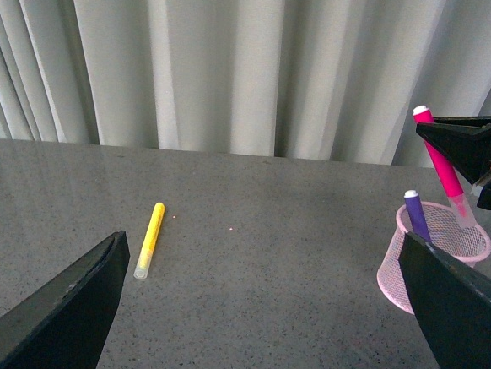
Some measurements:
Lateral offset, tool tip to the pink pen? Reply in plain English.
Looks like 22.3 cm right.

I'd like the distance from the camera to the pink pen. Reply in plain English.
It's roughly 33.3 cm from the lens.

